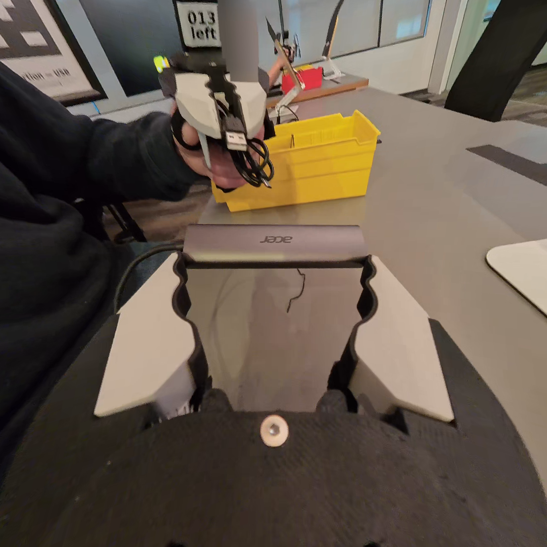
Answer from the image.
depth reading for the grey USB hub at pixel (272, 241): 139 mm
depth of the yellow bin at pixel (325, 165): 386 mm
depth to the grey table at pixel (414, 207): 368 mm
